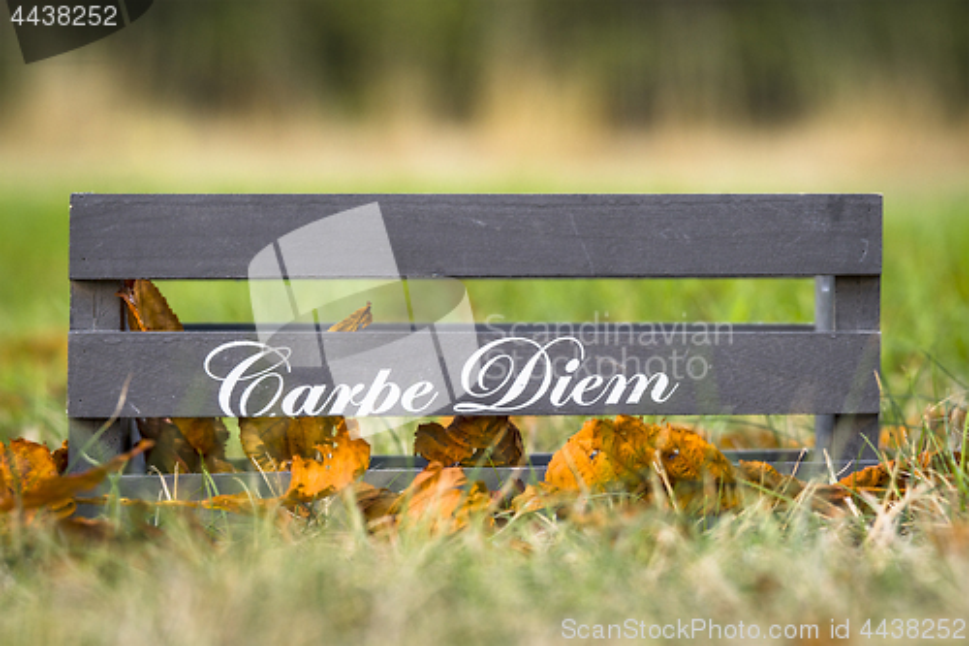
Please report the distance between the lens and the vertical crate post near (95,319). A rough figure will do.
46 cm

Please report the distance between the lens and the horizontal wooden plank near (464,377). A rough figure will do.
46 cm

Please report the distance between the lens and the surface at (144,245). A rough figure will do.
45 cm

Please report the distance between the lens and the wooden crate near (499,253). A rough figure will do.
46 cm

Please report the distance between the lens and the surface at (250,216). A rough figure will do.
45 cm

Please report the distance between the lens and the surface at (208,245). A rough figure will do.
45 cm

